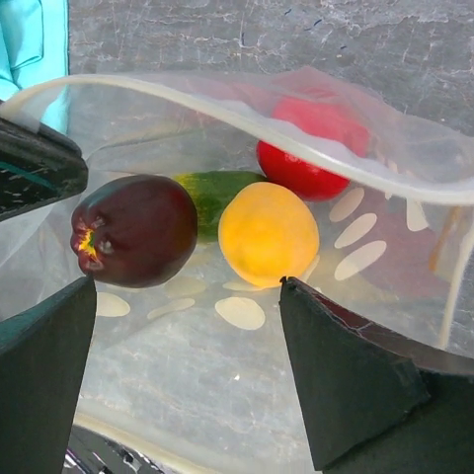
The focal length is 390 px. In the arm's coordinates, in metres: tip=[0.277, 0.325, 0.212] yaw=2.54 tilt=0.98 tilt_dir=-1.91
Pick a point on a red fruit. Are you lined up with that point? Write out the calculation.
Red fruit: pixel (135, 227)
Going straight down, the gripper lands at: (241, 271)
Offset right in the picture ≈ -0.053 m
Offset up in the picture ≈ 0.026 m
Picture right, in the arm's axes = (cos(yaw), sin(yaw)) = (cos(2.54), sin(2.54)) = (-0.824, 0.566)
Picture up, in the arm's axes = (-sin(yaw), cos(yaw)) = (-0.566, -0.824)
Move = offset right * picture right + offset up * picture up = -0.053 * (-0.824, 0.566) + 0.026 * (-0.566, -0.824) = (0.029, -0.051) m
Target = tip + move = (0.277, 0.325) + (0.029, -0.051) = (0.306, 0.274) m
Length of the move = sqrt(0.029^2 + (-0.051)^2) = 0.059 m
Lined up (within 0.02 m)? 0.059 >= 0.02, so no
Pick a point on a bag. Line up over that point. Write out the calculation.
Bag: pixel (182, 369)
Going straight down, the gripper lands at: (241, 271)
Offset right in the picture ≈ -0.083 m
Offset up in the picture ≈ -0.098 m
Picture right, in the arm's axes = (cos(yaw), sin(yaw)) = (cos(2.54), sin(2.54)) = (-0.824, 0.566)
Picture up, in the arm's axes = (-sin(yaw), cos(yaw)) = (-0.566, -0.824)
Move = offset right * picture right + offset up * picture up = -0.083 * (-0.824, 0.566) + (-0.098) * (-0.566, -0.824) = (0.124, 0.034) m
Target = tip + move = (0.277, 0.325) + (0.124, 0.034) = (0.401, 0.359) m
Length of the move = sqrt(0.124^2 + 0.034^2) = 0.129 m
Already lined up (within 0.02 m)? 0.129 >= 0.02, so no
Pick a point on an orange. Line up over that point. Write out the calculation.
Orange: pixel (267, 227)
Going straight down, the gripper lands at: (241, 271)
Offset right in the picture ≈ 0.017 m
Offset up in the picture ≈ 0.025 m
Picture right, in the arm's axes = (cos(yaw), sin(yaw)) = (cos(2.54), sin(2.54)) = (-0.824, 0.566)
Picture up, in the arm's axes = (-sin(yaw), cos(yaw)) = (-0.566, -0.824)
Move = offset right * picture right + offset up * picture up = 0.017 * (-0.824, 0.566) + 0.025 * (-0.566, -0.824) = (-0.028, -0.011) m
Target = tip + move = (0.277, 0.325) + (-0.028, -0.011) = (0.249, 0.314) m
Length of the move = sqrt((-0.028)^2 + (-0.011)^2) = 0.030 m
Already lined up (within 0.02 m)? 0.030 >= 0.02, so no
